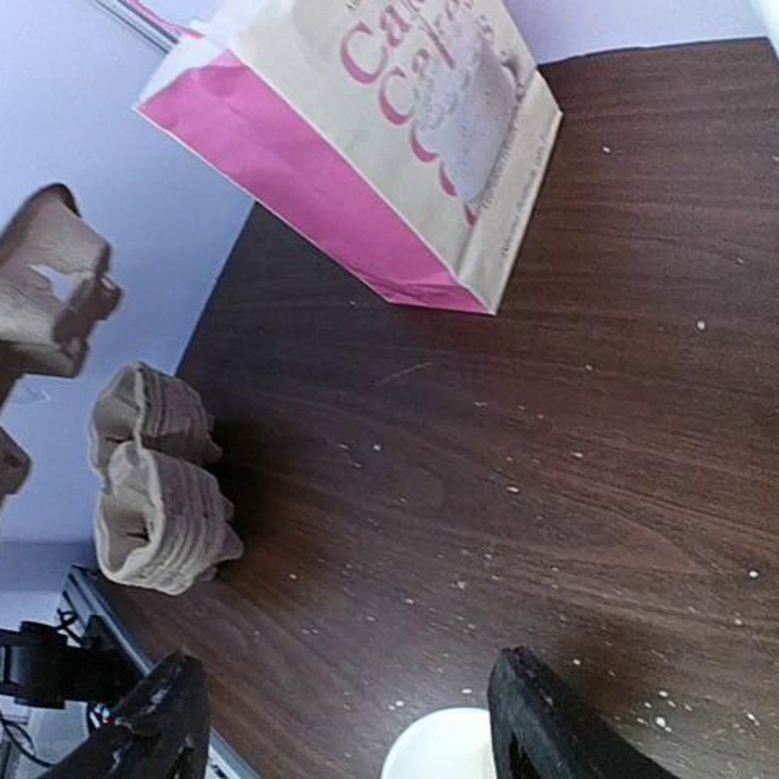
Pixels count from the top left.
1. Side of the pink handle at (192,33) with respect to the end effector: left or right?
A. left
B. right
A
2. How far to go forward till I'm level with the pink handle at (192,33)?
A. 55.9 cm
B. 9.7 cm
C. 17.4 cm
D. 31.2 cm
D
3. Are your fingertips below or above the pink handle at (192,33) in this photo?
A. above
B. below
B
